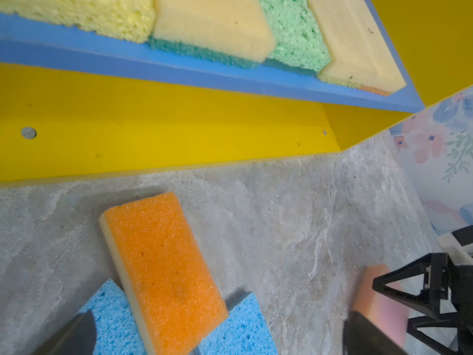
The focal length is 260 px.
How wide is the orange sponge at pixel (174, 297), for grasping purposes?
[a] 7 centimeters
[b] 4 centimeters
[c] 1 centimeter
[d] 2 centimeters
[a] 7 centimeters
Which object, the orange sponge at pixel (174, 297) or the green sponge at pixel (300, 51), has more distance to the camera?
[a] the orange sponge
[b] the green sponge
[a] the orange sponge
